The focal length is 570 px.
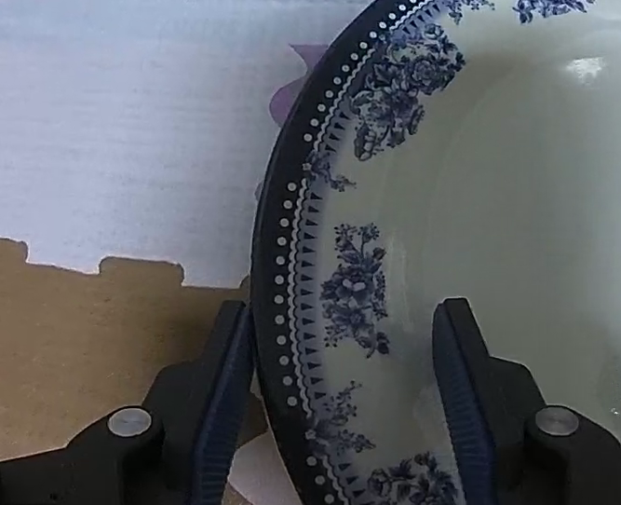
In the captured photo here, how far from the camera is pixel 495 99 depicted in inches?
5.62

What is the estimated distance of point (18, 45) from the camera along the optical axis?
17.9 cm

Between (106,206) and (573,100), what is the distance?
0.137 metres

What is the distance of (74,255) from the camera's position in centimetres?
15.4

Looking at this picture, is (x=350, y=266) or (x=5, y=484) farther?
(x=350, y=266)

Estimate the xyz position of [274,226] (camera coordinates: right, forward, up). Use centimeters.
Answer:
(-0.8, 12.2, 0.5)

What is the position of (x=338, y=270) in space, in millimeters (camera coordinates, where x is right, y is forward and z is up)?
(6, 122, -4)

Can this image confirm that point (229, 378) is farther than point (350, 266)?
No

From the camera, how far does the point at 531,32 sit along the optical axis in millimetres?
144

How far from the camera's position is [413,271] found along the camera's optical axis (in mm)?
124

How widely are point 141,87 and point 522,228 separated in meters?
0.120

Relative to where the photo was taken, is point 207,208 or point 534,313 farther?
point 207,208

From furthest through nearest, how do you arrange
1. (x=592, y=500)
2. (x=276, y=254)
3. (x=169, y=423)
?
1. (x=276, y=254)
2. (x=169, y=423)
3. (x=592, y=500)

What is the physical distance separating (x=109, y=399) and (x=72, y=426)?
0.014m

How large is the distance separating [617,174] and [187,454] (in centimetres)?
12.8

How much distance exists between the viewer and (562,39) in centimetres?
14.5

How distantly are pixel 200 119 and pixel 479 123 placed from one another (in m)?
0.080

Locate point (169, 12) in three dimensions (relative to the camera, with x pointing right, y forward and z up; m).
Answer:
(-0.048, 0.176, 0.079)

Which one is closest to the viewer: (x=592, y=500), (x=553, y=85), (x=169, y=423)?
(x=592, y=500)

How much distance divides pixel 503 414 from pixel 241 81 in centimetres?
12.6

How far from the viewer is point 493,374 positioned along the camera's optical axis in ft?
0.289

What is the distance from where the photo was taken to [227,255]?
5.97 inches

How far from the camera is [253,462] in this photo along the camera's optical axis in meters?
0.136
